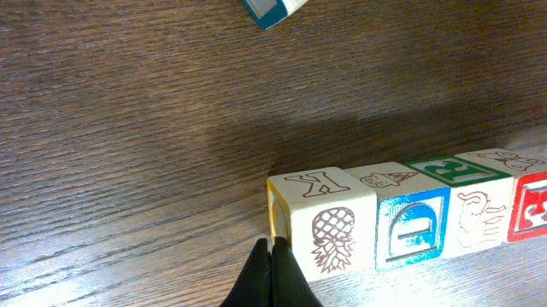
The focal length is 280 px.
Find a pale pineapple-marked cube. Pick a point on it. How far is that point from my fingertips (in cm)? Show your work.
Where the fingertips would meet: at (271, 252), depth ≈ 9.5 cm
Pale pineapple-marked cube: at (321, 204), depth ≈ 8.7 cm
Ahead = object depth - fingertip depth = 8.7 - 9.5 = -0.8 cm
Right of the fingertips ≈ 1.6 cm
Down from the fingertips ≈ -1.8 cm
Distance = √(ahead² + right² + down²) = √((-0.8)² + 1.6² + (-1.8)²) = 2.5 cm
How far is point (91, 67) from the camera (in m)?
0.09
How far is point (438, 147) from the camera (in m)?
0.13
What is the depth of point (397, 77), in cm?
11.5
